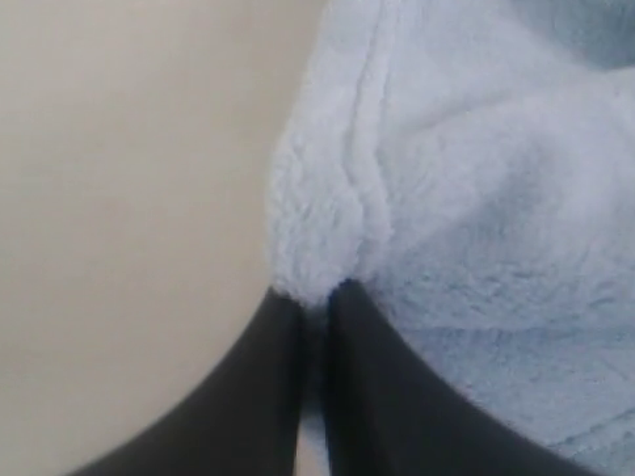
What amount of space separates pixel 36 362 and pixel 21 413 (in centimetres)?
2.8

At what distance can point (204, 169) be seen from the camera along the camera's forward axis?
0.878ft

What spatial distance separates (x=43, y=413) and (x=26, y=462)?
2.8 centimetres

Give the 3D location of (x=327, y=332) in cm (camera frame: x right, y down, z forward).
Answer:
(0.2, 1.5, 10.5)

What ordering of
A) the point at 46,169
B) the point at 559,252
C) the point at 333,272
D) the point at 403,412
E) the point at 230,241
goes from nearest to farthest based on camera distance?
1. the point at 403,412
2. the point at 333,272
3. the point at 559,252
4. the point at 230,241
5. the point at 46,169

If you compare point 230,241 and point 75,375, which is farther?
point 75,375

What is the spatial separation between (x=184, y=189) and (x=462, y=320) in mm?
141

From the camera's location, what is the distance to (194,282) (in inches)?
10.85

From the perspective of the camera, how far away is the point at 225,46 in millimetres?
257

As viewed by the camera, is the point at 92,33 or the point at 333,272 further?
the point at 92,33

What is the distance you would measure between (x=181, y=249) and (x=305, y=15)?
0.110 metres

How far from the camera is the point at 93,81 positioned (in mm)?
285

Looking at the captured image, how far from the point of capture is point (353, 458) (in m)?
0.078

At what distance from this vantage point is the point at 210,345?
10.88 inches

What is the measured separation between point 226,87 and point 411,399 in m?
0.204

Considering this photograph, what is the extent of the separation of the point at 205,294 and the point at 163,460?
214 millimetres

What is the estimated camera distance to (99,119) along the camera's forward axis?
0.938 feet

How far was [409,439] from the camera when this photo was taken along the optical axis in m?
0.068

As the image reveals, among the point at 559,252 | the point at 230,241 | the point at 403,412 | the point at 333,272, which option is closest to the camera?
the point at 403,412

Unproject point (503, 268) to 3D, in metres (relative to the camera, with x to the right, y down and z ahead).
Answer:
(0.051, 0.008, 0.179)

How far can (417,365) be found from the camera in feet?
0.285

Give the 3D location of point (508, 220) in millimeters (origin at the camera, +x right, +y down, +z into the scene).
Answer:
(53, -5, 181)

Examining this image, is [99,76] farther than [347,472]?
Yes
